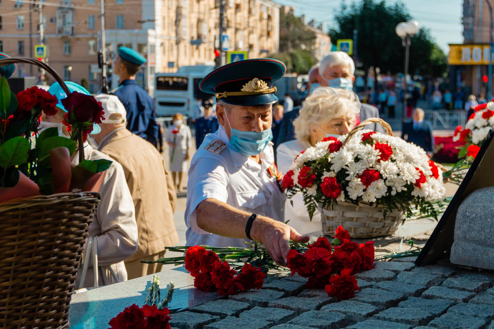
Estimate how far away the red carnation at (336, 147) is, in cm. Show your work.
Edges: (328, 149), (342, 143)
Physical size ≈ 7.9 cm
Apparent size = √((342 − 328)² + (149 − 143)²) = 15 px
Focal length ≈ 650 px
Depth = focal length × physical size ÷ apparent size = 650 × 7.9 ÷ 15 = 342.3 cm
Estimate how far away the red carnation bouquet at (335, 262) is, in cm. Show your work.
Edges: (288, 253), (359, 288)
Physical size ≈ 30.0 cm
Apparent size = √((359 − 288)² + (288 − 253)²) = 79 px
Depth = focal length × physical size ÷ apparent size = 650 × 30.0 ÷ 79 = 246.8 cm
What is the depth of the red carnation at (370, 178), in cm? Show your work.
Edges: (361, 182), (378, 171)
Physical size ≈ 9.7 cm
Apparent size = √((378 − 361)² + (182 − 171)²) = 20 px
Depth = focal length × physical size ÷ apparent size = 650 × 9.7 ÷ 20 = 315.2 cm
